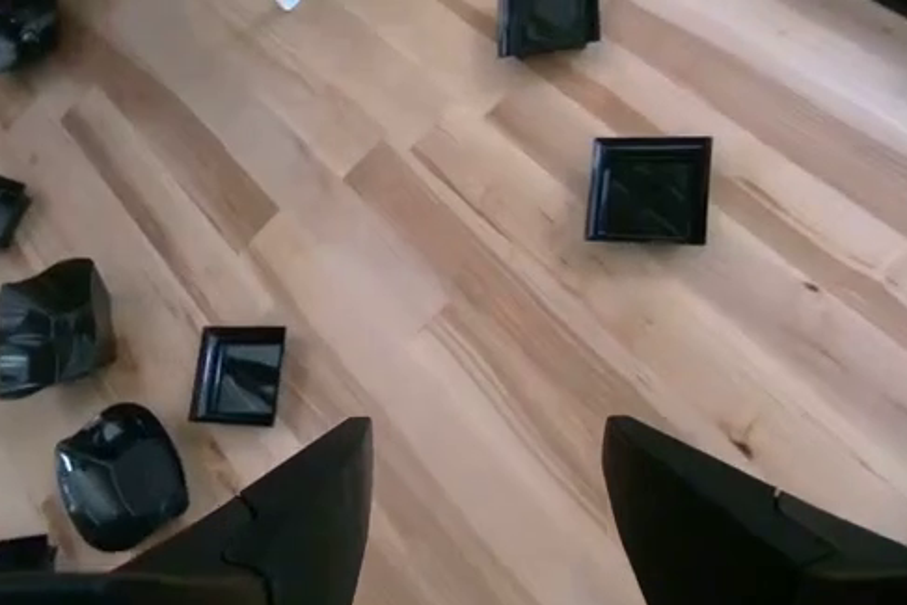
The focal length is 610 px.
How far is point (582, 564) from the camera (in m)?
0.31
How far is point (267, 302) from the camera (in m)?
0.40
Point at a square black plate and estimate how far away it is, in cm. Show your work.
Position in the image: (649, 183)
Opposite edges: (591, 186), (708, 192)
Size in the image = √((708 − 591)² + (192 − 186)²) = 117 px
True size ≈ 6.1 cm
Depth = focal length × true size / size in the image = 610 × 6.1 / 117 = 31.8 cm
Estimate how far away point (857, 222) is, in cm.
30.7
